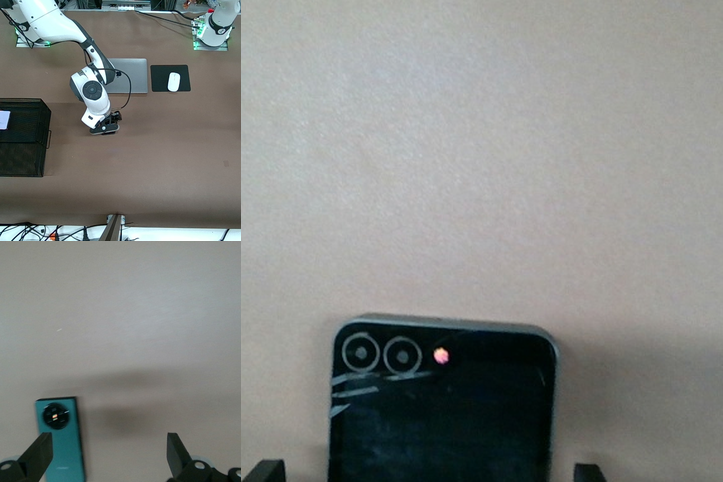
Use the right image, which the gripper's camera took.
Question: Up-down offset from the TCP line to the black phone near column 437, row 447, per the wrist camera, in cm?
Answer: up 1.1

